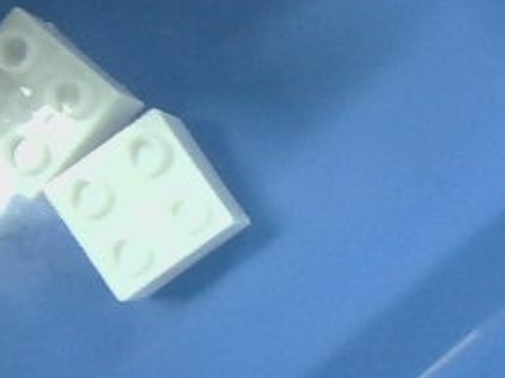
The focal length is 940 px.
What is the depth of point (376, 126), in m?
0.225
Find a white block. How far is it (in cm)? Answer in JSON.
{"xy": [146, 205], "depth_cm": 20.9}
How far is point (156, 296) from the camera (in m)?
0.228
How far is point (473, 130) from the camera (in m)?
0.224
